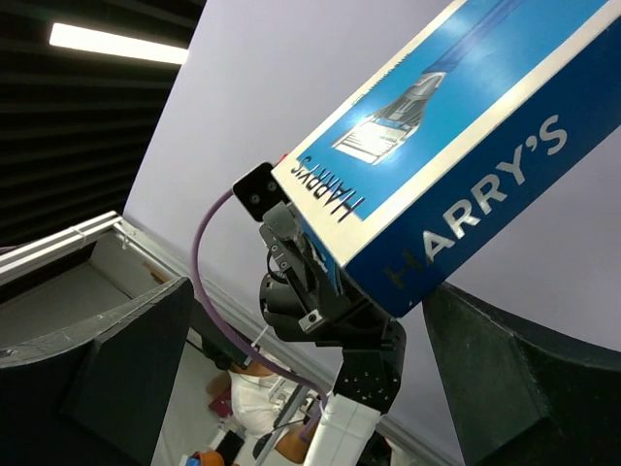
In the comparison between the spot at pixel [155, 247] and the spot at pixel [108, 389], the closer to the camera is the spot at pixel [108, 389].
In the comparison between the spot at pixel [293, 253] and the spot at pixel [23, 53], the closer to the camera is the spot at pixel [293, 253].
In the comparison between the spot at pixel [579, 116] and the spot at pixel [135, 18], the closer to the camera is the spot at pixel [579, 116].
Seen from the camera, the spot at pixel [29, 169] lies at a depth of 262.6 centimetres.
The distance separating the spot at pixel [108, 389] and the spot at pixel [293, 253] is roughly 18.5 centimetres.
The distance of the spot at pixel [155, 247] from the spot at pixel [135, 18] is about 219.4 centimetres.
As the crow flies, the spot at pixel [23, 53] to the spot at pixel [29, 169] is 87.3 centimetres.
